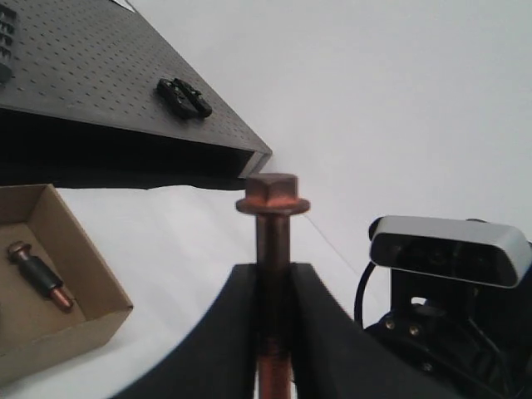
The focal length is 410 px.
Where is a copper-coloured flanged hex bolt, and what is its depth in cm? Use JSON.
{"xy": [36, 272], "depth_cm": 34.4}
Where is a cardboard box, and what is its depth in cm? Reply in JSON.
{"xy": [104, 307], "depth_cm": 34.5}
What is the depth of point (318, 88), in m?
0.83
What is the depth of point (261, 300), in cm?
10.9
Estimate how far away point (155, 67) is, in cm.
83.3
